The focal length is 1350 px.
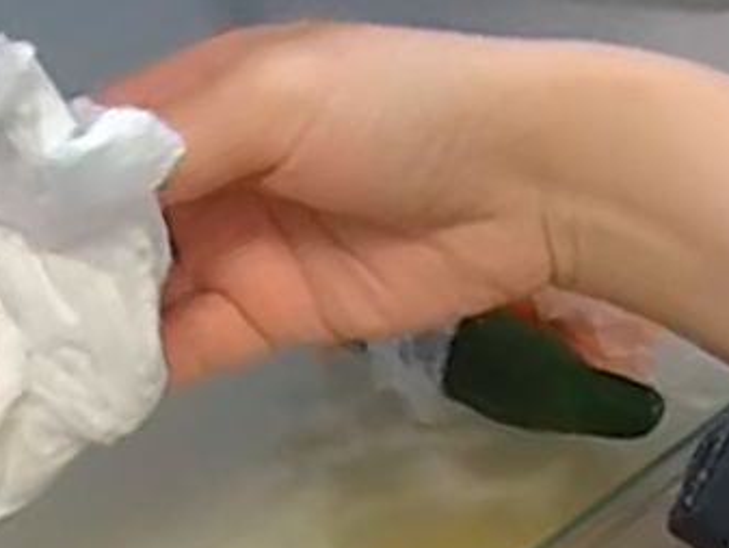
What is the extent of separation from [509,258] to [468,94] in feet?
0.13

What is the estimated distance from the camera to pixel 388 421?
43.9cm

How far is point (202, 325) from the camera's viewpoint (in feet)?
1.03

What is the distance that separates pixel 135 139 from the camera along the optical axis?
249mm

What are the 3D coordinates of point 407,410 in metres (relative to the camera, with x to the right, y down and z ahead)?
(0.014, 0.044, 0.441)

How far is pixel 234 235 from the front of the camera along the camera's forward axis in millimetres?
318

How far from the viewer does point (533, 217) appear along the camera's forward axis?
29.1 cm

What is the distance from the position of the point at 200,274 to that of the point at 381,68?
0.07m

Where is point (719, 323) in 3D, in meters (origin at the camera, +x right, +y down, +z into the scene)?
(0.077, 0.011, 0.289)

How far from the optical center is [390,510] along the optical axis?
0.40m

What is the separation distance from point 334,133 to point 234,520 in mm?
174

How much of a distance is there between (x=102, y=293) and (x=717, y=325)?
0.13m

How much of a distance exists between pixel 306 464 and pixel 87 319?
164 millimetres

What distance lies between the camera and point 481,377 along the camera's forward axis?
1.398 ft

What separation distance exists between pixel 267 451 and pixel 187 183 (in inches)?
7.06

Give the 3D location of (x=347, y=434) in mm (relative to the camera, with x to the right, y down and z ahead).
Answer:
(-5, 52, 439)

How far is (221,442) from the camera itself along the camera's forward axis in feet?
1.48

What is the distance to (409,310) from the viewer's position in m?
0.31
